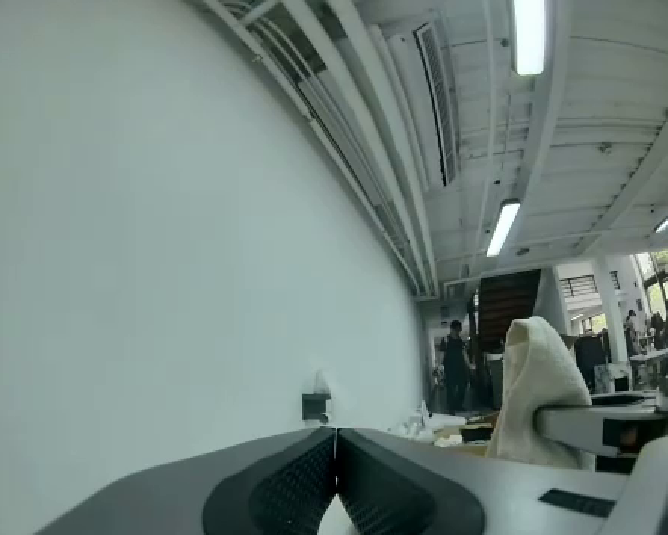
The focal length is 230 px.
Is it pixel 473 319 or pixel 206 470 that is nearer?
pixel 206 470

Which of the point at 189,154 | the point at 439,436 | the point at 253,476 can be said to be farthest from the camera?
the point at 439,436

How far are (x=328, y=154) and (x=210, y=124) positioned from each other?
1034mm

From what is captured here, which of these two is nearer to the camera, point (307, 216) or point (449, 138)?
point (307, 216)

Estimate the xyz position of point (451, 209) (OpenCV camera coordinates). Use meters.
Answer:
(1.415, -0.747, 2.641)

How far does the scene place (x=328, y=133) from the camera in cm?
151.3

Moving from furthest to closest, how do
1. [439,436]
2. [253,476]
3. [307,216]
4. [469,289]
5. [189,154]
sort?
1. [469,289]
2. [439,436]
3. [307,216]
4. [189,154]
5. [253,476]

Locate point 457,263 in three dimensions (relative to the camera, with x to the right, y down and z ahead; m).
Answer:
(2.165, -0.121, 3.780)

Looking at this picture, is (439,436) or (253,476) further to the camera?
(439,436)

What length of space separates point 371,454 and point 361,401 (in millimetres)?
1361

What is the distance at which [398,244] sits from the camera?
2880 millimetres

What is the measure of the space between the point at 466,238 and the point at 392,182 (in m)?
2.04

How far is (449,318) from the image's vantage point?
412.7cm

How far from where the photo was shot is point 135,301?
38.9 centimetres

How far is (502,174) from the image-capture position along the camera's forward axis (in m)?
2.06

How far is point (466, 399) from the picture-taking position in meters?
3.31

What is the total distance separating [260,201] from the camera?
2.817 ft

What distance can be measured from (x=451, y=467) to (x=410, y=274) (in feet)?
11.78

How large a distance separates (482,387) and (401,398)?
8.301 ft

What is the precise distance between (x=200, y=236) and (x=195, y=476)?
64.6 cm

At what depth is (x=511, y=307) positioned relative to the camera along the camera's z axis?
4097 millimetres

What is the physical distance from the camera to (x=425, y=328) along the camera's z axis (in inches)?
162.31

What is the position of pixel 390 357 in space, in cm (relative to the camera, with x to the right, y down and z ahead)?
(52.4, 81.3, 193.8)
